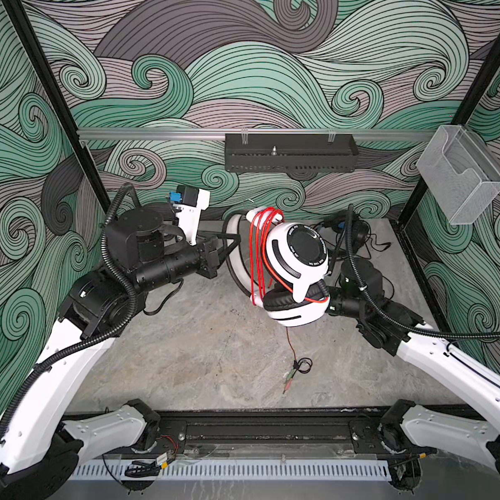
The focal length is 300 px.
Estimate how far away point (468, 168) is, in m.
0.795
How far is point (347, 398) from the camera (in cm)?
81.9
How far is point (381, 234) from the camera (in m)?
1.223
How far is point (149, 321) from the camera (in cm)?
96.2
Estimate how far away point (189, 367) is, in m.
0.866
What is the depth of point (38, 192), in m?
0.831
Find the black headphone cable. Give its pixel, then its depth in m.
(388, 244), 1.176 m
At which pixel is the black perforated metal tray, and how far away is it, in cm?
(308, 153), 98.9 cm
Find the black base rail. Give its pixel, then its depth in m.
(363, 430), 0.751 m
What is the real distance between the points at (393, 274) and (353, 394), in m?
0.467
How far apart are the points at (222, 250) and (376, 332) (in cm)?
30.8
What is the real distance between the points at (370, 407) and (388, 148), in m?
0.821
